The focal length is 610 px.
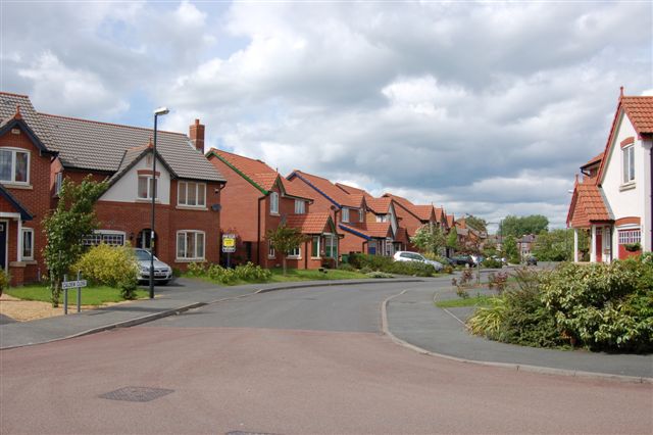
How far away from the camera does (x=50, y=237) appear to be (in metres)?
19.7

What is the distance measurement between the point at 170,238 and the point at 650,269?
27.9 m

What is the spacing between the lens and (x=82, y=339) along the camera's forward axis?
1495 centimetres

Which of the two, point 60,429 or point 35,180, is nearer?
point 60,429

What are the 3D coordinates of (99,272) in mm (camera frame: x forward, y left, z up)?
(25234, 9350, -2248)

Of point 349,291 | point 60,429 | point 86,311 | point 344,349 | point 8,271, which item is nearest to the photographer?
point 60,429

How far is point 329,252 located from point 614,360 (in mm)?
39930

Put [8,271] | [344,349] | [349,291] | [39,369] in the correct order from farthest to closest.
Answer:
1. [349,291]
2. [8,271]
3. [344,349]
4. [39,369]

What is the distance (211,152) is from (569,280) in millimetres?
37356

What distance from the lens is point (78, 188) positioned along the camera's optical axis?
19.7 m

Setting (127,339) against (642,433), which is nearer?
(642,433)

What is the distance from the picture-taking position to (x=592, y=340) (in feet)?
40.5

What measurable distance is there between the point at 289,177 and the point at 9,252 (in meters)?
38.4

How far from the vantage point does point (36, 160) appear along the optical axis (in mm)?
29531

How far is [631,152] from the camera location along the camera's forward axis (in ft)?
69.6

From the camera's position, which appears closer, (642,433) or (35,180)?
(642,433)

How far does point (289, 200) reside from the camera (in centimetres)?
4838

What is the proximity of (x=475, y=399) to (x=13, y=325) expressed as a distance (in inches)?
524

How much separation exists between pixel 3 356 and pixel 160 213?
886 inches

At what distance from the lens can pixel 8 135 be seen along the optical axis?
28688 mm

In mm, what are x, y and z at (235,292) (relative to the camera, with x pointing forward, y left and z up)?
(28578, 4259, -3498)

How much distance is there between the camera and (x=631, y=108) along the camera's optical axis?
21016 millimetres

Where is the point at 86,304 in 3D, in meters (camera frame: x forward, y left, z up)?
(21.69, 8.51, -3.09)
